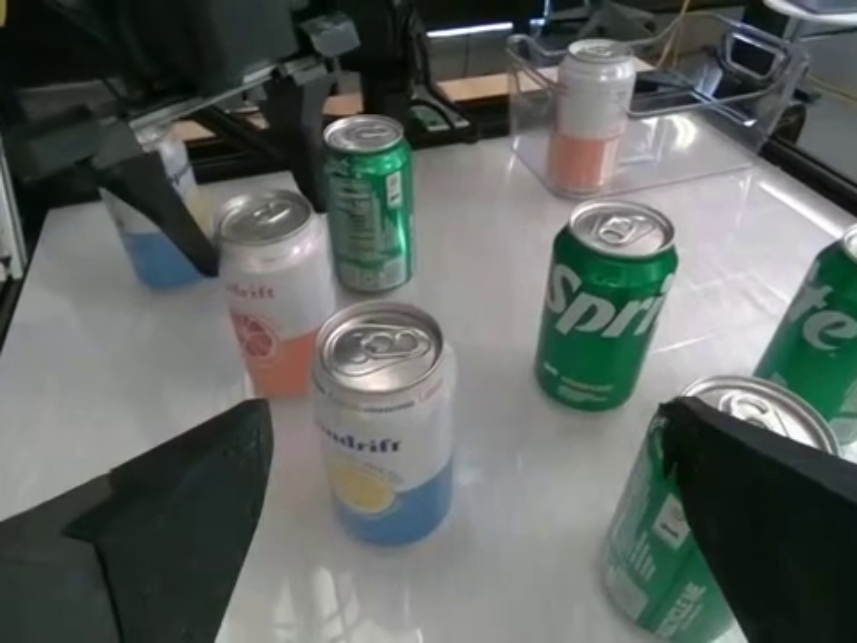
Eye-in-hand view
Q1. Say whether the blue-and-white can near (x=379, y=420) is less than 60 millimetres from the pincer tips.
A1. Nope.

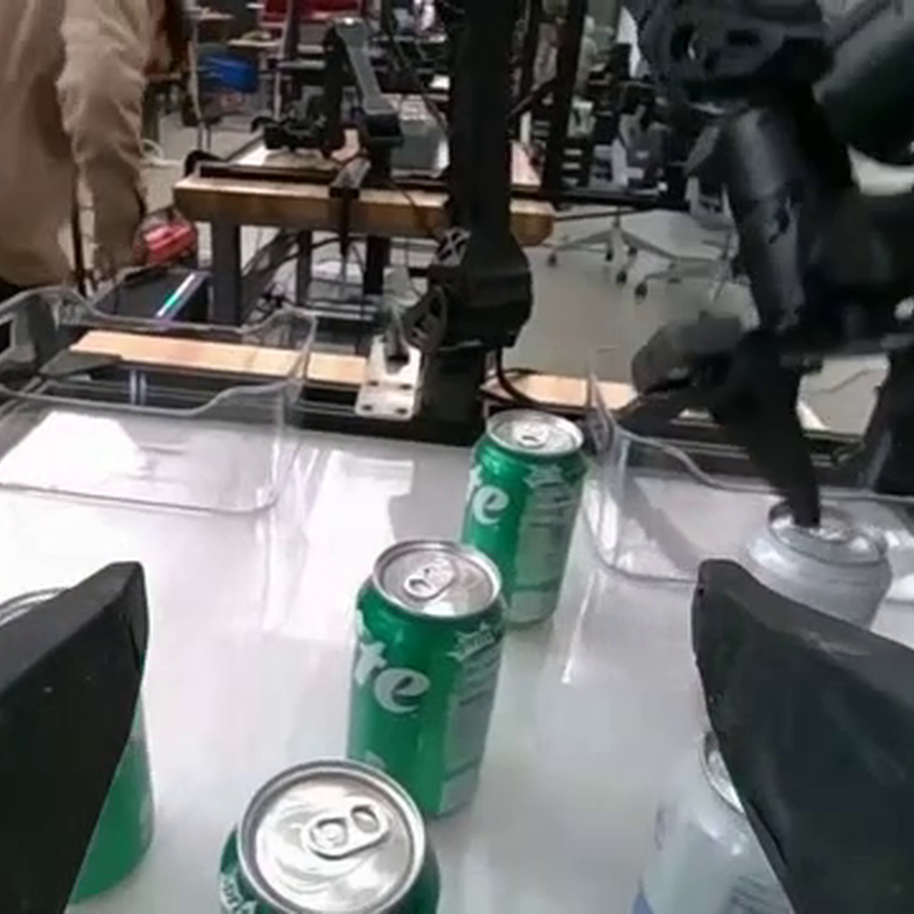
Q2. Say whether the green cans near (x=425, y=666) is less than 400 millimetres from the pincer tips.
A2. Yep.

